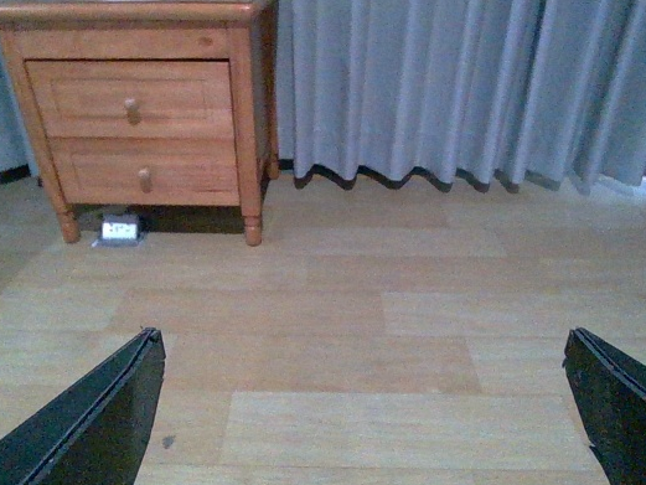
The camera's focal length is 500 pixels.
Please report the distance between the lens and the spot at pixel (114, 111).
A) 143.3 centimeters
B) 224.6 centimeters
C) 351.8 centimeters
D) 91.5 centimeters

D)

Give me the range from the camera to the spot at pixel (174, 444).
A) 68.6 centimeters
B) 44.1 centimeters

A)

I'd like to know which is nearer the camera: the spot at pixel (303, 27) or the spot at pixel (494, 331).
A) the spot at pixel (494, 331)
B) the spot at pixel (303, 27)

A)

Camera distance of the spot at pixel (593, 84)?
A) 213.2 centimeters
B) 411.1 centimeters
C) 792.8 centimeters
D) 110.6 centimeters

D)

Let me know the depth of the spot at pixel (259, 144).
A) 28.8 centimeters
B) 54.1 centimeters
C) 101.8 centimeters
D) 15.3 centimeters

C)

